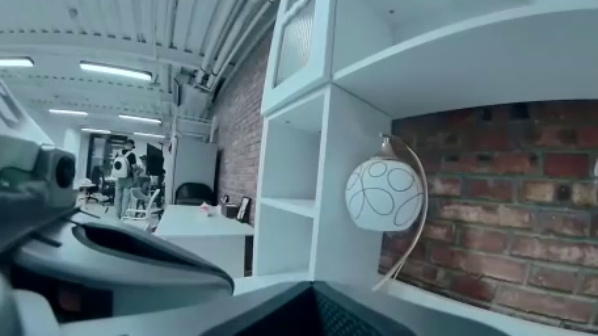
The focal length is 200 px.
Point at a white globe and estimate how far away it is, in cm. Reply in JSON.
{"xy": [384, 192], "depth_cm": 27.8}
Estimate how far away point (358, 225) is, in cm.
32.3
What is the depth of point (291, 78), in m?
0.433
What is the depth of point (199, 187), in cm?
220.0
